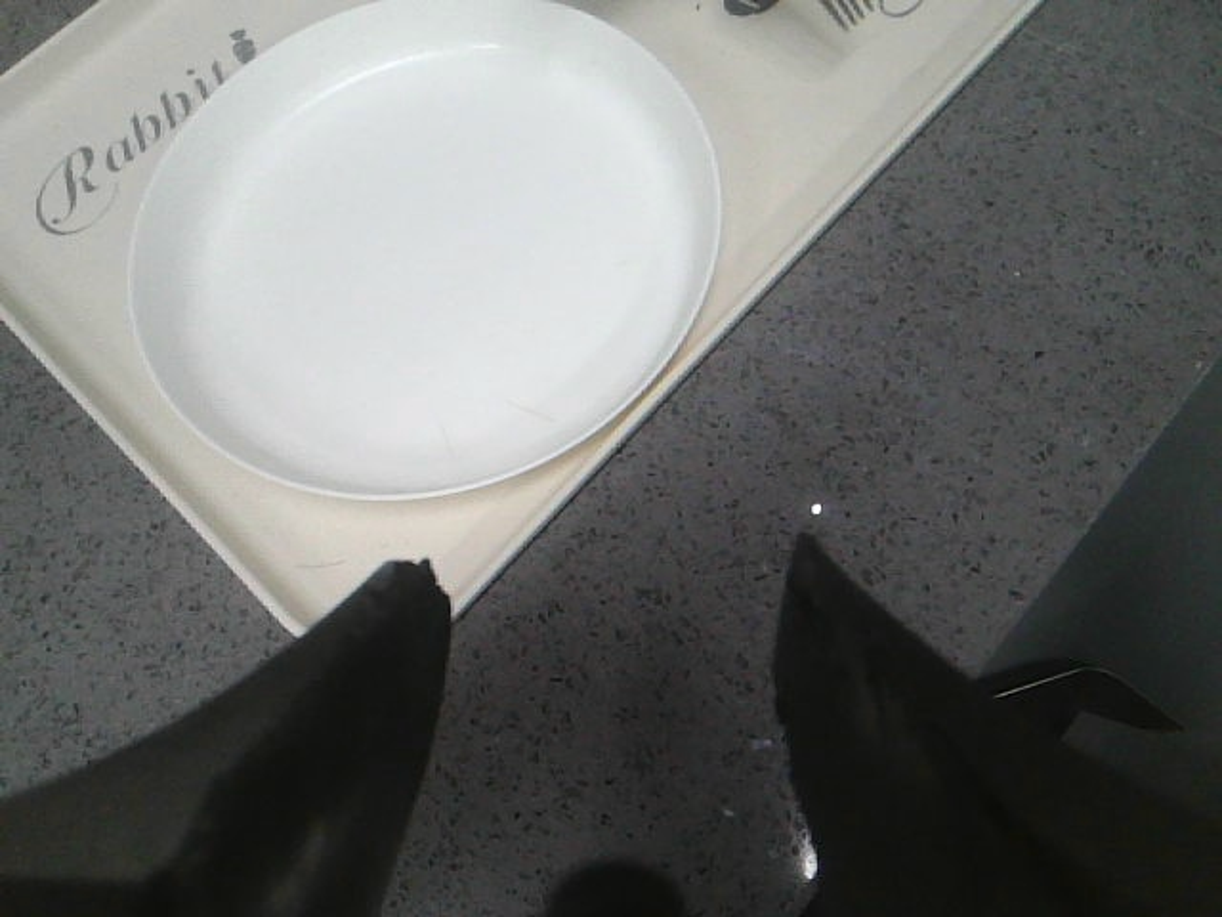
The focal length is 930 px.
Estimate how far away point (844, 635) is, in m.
0.098
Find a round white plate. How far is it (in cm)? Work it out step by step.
Pixel: (426, 243)
Edge pixels: (132, 249), (715, 249)
Size in the image = 715 - 132 = 583 px
True size ≈ 18.1 cm
Distance from the camera = focal length · true size / size in the image = 930 · 18.1 / 583 = 28.9 cm
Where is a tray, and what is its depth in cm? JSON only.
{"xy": [808, 100], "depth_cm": 31.8}
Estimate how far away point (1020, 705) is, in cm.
23.9
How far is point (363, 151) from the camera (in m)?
0.324
